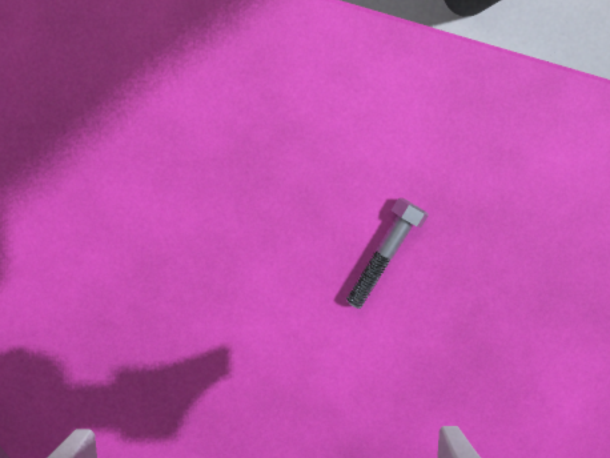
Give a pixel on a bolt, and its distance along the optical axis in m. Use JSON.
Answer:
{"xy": [386, 249], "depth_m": 0.207}

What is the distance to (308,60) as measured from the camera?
201mm

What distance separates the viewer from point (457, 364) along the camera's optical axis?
0.228 metres

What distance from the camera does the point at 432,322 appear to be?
22.4 centimetres

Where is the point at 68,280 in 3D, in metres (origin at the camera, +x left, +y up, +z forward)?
(0.099, -0.022, 0.221)

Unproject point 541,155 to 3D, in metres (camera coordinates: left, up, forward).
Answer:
(-0.097, 0.030, 0.209)

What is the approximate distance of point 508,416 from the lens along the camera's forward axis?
0.767 ft

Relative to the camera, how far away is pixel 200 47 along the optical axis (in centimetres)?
20.1

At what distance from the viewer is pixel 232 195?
213mm

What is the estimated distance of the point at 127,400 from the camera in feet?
0.763

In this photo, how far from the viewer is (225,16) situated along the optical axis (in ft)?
0.651
